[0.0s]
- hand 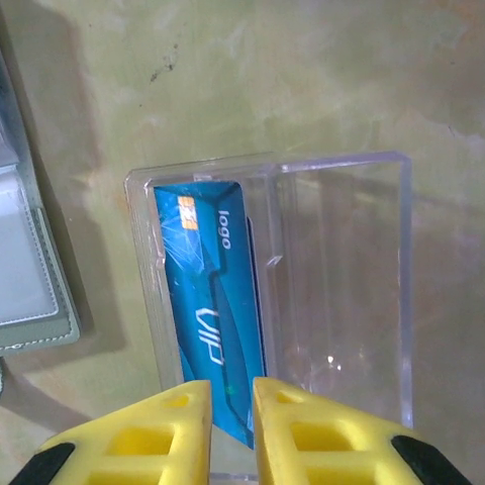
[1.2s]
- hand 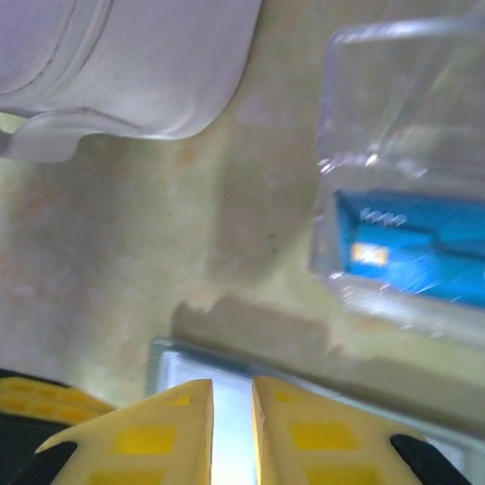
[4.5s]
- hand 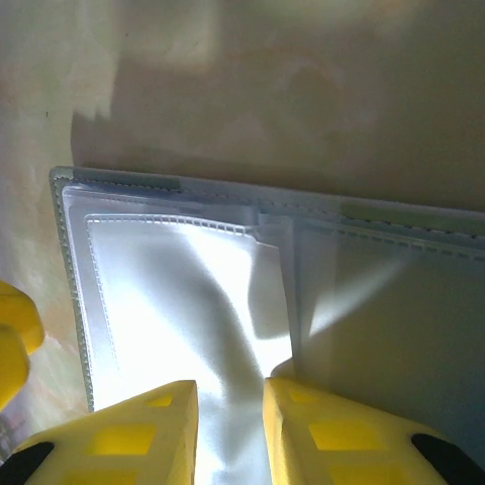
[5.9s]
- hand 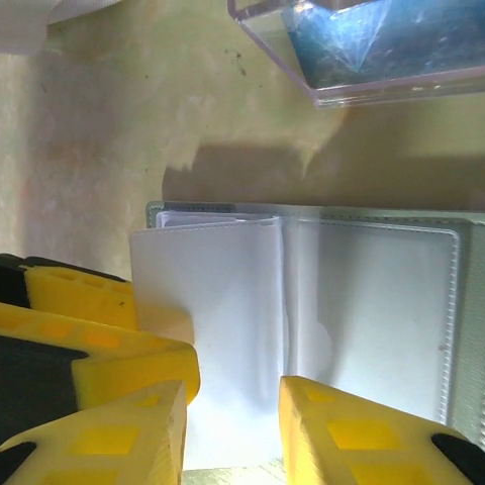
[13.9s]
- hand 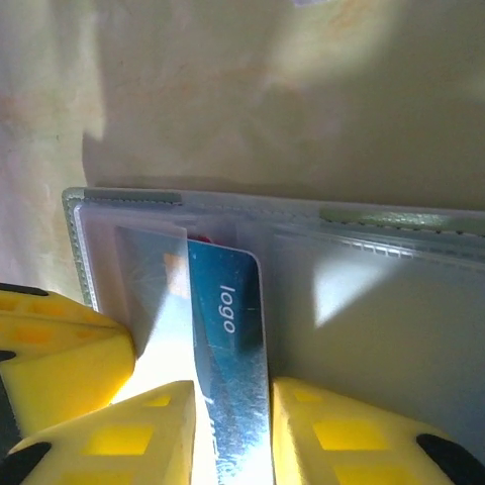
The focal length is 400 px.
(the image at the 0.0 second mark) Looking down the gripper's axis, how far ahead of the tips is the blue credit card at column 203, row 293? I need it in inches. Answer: 1.8 in
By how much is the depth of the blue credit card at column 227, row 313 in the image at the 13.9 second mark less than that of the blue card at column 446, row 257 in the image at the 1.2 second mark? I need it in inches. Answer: 1.0 in
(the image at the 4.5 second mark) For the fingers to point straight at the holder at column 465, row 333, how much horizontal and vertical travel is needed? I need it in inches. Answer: 1.5 in to the right / 1.2 in up
